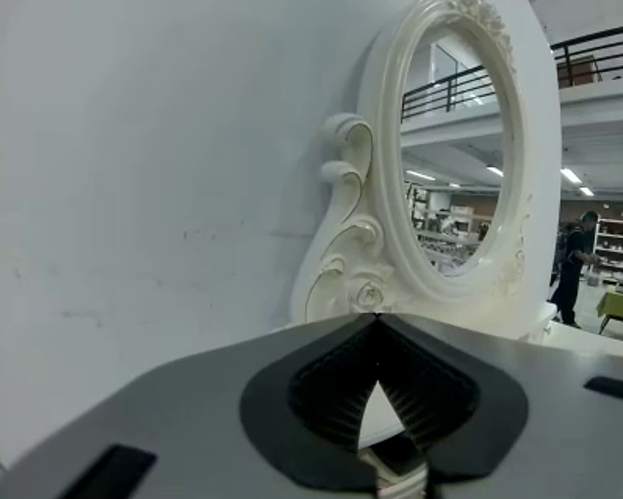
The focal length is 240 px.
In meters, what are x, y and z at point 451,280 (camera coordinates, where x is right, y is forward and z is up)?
(0.254, 0.392, -0.069)

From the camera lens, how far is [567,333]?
0.44 meters

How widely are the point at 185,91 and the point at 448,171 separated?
20.10 inches

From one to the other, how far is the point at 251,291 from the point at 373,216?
7.46 inches

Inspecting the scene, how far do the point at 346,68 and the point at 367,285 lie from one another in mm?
321

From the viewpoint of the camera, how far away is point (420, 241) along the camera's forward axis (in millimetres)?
364

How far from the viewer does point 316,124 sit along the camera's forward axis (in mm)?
298

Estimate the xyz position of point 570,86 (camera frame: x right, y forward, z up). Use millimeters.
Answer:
(2831, 1167, 1739)

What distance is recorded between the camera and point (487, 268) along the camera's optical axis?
44.2cm

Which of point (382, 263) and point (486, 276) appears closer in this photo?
point (382, 263)

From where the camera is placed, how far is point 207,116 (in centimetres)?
26.0

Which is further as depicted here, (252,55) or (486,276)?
(486,276)

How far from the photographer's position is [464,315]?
436mm

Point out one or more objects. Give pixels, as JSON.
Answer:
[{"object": "mirror", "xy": [456, 165]}]

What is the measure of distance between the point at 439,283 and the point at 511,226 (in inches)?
12.10

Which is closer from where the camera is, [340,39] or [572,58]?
[340,39]

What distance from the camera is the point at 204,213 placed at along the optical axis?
289 mm

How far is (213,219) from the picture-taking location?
29.4cm
